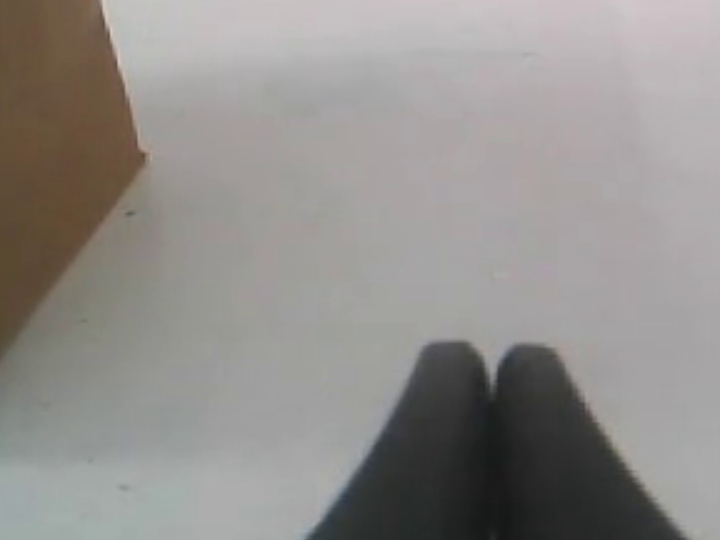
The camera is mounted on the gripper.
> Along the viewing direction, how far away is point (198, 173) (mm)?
449
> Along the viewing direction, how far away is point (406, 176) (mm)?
436
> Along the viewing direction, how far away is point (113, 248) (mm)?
421
